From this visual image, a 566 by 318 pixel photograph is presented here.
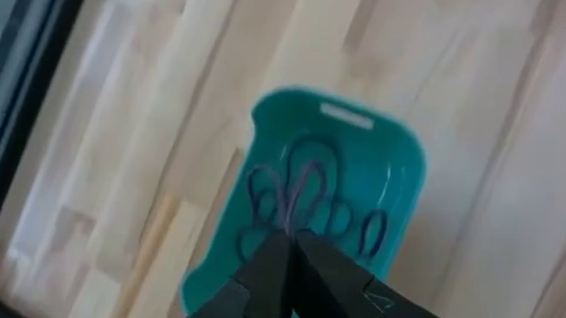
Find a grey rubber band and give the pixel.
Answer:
[287,205]

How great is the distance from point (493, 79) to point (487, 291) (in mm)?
137

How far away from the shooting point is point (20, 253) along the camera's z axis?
0.314 metres

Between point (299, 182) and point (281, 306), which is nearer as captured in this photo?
point (281, 306)

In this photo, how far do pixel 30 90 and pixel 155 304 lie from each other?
21.2 cm

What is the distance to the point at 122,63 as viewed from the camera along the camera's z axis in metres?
0.317

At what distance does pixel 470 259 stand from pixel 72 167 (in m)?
0.313

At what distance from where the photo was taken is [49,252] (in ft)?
1.014

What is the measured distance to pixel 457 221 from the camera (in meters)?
0.256

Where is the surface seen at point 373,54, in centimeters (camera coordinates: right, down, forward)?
(6.3, -7.3, 27.9)

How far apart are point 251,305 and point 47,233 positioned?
320mm

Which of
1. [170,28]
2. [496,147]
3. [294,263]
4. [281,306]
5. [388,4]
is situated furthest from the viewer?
[170,28]

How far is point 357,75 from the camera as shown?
28.0 cm

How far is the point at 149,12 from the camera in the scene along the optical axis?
1.042 ft

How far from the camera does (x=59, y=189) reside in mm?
314

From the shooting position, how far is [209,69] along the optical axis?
0.301 metres

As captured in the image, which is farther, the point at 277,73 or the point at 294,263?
the point at 277,73

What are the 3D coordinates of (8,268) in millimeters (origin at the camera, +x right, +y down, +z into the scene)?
(-242, 97, 315)
